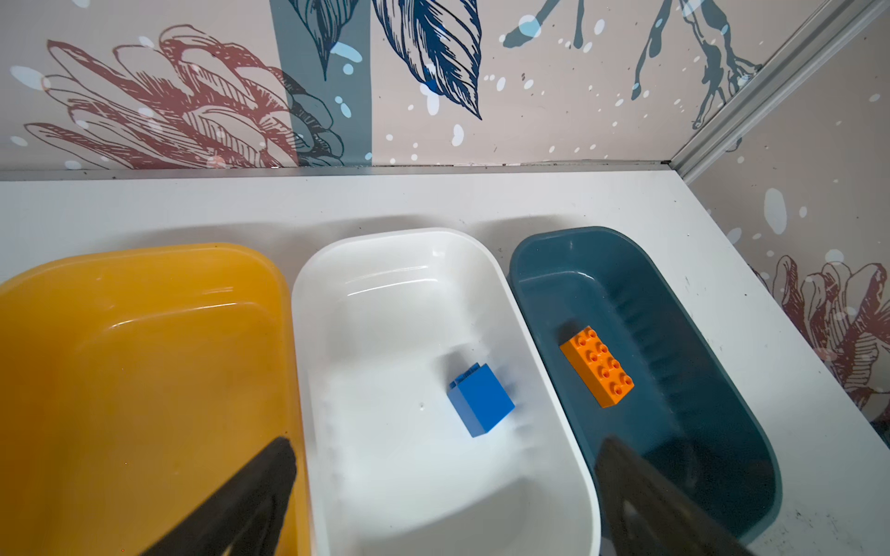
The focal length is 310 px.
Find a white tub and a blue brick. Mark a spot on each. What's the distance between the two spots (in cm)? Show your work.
White tub: at (406, 309), depth ≈ 29.4 cm
Blue brick: at (477, 394), depth ≈ 24.1 cm
Difference across the image ≈ 8.3 cm
Depth difference = 29.4 − 24.1 = 5.3 cm
Distance = √(difference across the image² + depth difference²) = √(8.3² + 5.3²) = 9.8 cm
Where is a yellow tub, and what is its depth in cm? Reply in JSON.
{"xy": [149, 365], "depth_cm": 22.6}
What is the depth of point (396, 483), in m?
0.228
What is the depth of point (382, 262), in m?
0.274
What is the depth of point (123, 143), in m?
0.310
